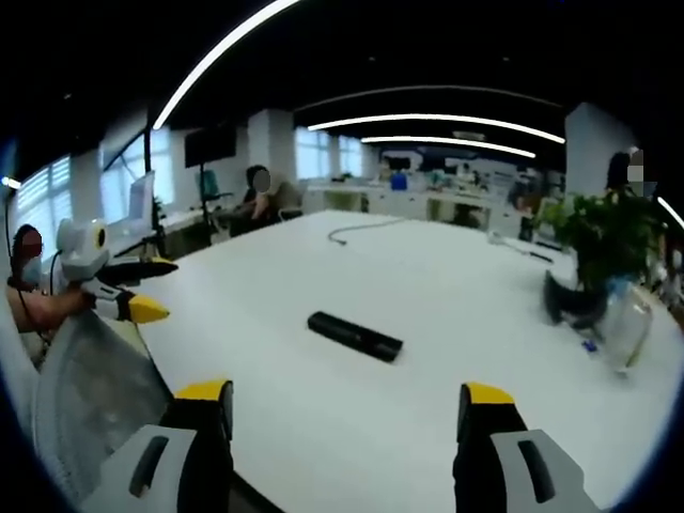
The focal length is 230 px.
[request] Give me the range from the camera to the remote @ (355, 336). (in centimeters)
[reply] 31.3
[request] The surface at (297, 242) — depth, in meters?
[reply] 0.773
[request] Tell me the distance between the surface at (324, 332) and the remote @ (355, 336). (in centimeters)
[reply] 5.0
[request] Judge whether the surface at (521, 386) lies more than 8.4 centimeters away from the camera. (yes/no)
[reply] yes
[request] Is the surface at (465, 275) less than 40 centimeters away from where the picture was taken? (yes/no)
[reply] no
